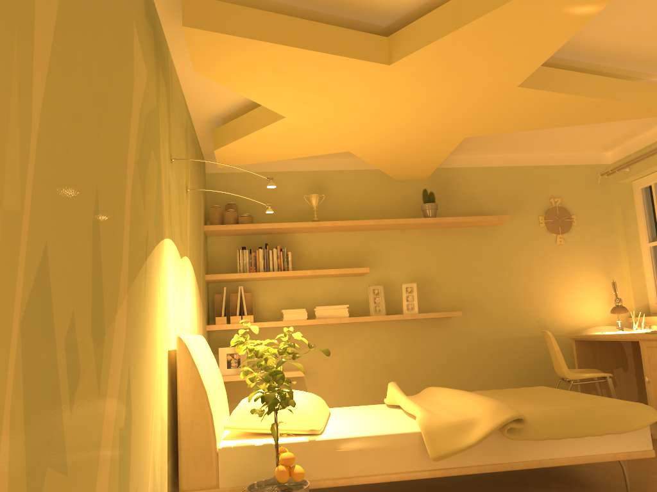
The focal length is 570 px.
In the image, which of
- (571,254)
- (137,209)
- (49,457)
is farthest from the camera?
(571,254)

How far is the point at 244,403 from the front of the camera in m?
2.82

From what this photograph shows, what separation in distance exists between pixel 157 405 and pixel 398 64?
6.31ft

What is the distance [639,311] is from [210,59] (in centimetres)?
447

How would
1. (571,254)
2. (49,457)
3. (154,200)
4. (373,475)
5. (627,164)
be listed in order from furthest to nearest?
(571,254) > (627,164) > (373,475) > (154,200) > (49,457)

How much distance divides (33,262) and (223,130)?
2.92m

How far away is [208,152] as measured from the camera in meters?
4.73

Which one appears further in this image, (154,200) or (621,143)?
(621,143)

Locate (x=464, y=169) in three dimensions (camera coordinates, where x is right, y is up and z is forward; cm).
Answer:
(126, 71, 525)

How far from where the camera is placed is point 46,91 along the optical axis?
1185 millimetres

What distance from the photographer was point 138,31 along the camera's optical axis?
2.19 m

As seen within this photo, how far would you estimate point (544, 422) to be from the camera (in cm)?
270

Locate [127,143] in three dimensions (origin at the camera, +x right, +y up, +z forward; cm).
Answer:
(-68, 35, 193)

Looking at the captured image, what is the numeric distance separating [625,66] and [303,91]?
207 centimetres

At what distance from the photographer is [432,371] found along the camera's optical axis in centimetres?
492

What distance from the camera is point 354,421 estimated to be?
3.04 meters

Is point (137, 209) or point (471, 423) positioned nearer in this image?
point (137, 209)

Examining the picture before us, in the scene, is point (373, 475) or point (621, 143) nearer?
point (373, 475)

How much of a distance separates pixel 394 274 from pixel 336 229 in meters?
0.66

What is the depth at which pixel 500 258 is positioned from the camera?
515 centimetres

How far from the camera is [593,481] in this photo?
303cm

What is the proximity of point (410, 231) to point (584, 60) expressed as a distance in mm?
2094

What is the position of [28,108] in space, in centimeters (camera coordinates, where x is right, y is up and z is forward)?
(-57, 26, 109)
